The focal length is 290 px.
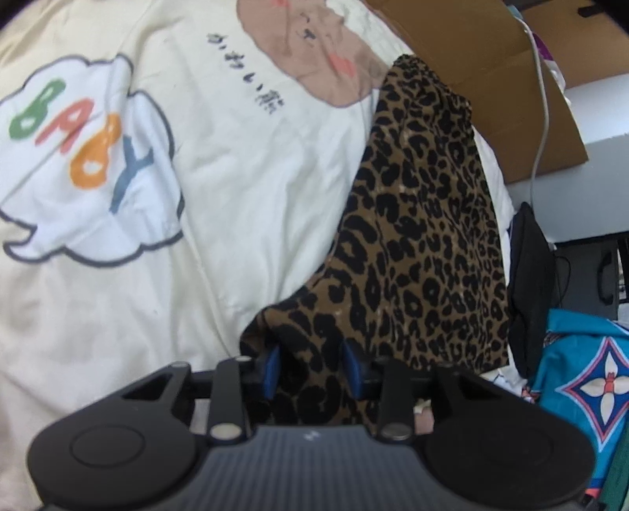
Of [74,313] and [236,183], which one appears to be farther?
[236,183]

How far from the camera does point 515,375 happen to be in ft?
1.478

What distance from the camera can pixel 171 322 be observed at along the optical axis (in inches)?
5.78

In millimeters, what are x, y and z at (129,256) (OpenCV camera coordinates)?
(-103, -12, 140)

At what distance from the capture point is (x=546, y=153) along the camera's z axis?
426 millimetres

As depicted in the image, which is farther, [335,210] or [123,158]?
[335,210]

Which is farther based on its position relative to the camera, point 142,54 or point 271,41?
point 271,41

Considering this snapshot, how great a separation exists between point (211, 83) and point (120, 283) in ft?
0.538

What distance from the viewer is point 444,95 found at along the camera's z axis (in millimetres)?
296

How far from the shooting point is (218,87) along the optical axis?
185 mm

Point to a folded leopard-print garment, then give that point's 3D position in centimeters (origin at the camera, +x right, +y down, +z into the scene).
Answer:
(425, 244), at (11.1, -3.2, 27.0)

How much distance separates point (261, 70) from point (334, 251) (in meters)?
0.177

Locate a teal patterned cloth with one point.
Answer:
(590, 377)

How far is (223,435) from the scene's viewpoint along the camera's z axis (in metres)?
0.058

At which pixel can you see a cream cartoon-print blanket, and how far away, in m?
(244,189), 0.192 m

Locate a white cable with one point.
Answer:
[545, 102]

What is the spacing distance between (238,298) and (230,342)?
0.092 ft

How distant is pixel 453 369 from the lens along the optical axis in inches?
3.45

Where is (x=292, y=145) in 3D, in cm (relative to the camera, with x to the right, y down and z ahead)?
(-1.6, -10.6, 21.8)

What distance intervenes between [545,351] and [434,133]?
58.0 centimetres

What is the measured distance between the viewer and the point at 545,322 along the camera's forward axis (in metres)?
0.495
